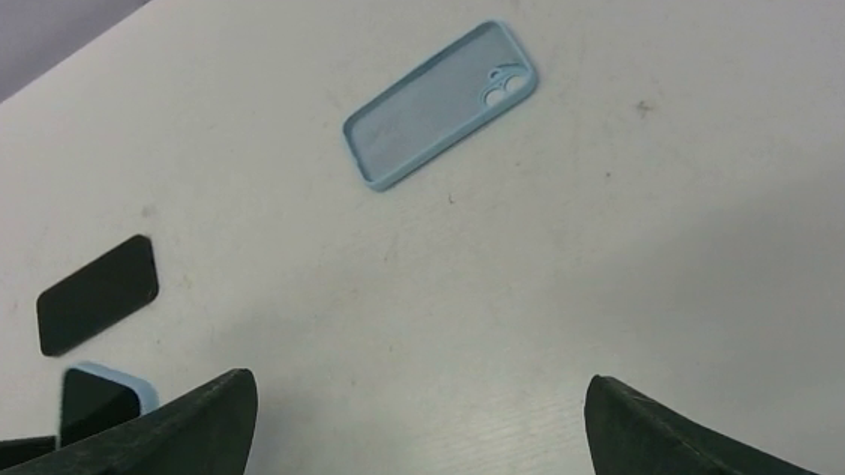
- length of the blue case at x=484, y=74: 153 millimeters
- camera range to the black phone at x=116, y=284: 550 millimeters
